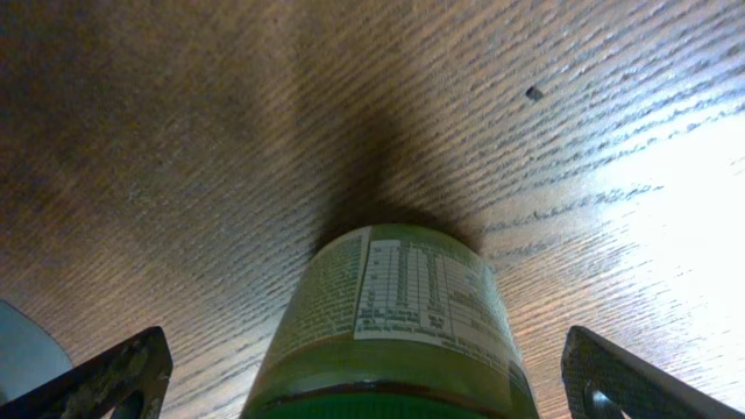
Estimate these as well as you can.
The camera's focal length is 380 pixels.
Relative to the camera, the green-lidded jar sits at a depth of 7 centimeters.
